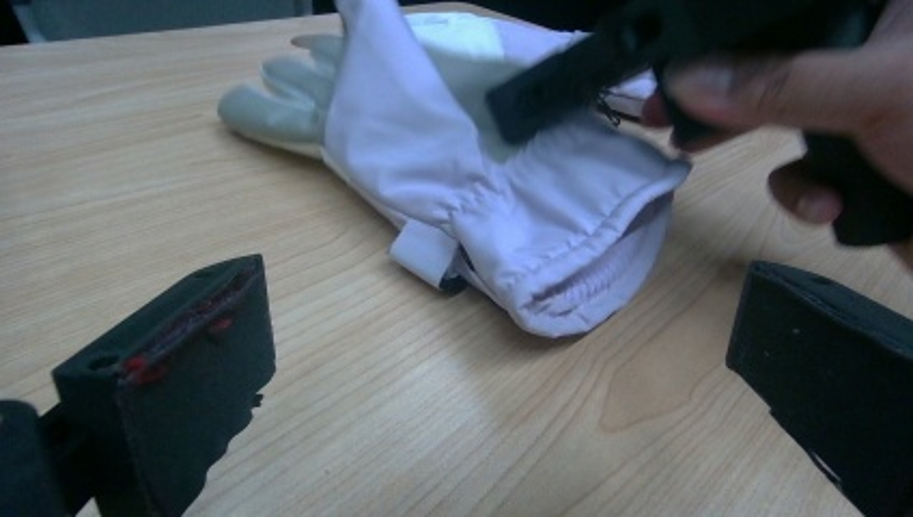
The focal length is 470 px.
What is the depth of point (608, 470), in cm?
13.2
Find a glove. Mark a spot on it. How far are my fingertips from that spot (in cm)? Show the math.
Where the fingertips would meet: at (496, 289), depth ≈ 11.4 cm
Glove: at (535, 220), depth ≈ 17.6 cm
Ahead = object depth - fingertip depth = 17.6 - 11.4 = 6.2 cm
Right of the fingertips ≈ 2.0 cm
Down from the fingertips ≈ -2.2 cm
Straight-line distance = √(ahead² + right² + down²) = √(6.2² + 2.0² + (-2.2)²) = 6.9 cm
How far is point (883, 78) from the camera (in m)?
0.124
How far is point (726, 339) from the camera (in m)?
0.174
